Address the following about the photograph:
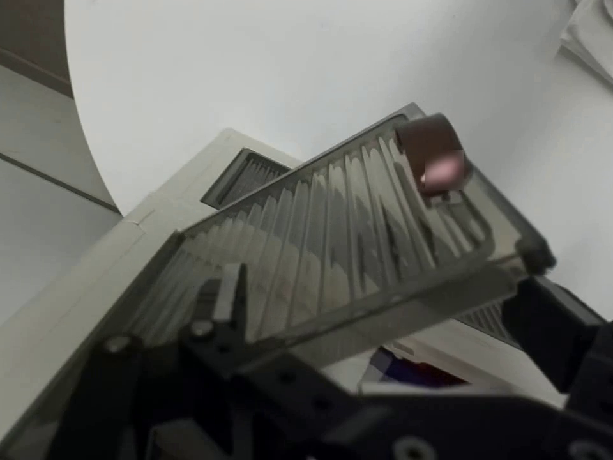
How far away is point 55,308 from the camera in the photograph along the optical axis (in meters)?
0.250

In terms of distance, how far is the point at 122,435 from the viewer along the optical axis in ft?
0.264

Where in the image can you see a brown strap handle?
(430, 147)

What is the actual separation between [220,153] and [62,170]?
635mm

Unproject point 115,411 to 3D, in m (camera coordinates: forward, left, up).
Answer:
(0.086, 0.036, -0.034)

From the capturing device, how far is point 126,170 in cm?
70.8

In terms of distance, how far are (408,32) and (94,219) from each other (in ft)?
2.242

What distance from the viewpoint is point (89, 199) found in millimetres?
988

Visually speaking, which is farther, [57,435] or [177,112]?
[177,112]

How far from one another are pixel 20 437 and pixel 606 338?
0.677 ft

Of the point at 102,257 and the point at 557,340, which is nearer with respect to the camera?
the point at 557,340

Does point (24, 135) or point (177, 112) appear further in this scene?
point (24, 135)

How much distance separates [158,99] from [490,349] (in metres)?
0.529

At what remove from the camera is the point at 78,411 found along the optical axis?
0.085 metres

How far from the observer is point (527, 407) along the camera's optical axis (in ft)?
0.310

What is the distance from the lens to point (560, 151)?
0.627 metres

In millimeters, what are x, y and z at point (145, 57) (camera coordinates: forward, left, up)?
(636, 221, 238)

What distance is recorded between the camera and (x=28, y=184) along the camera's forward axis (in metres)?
0.927
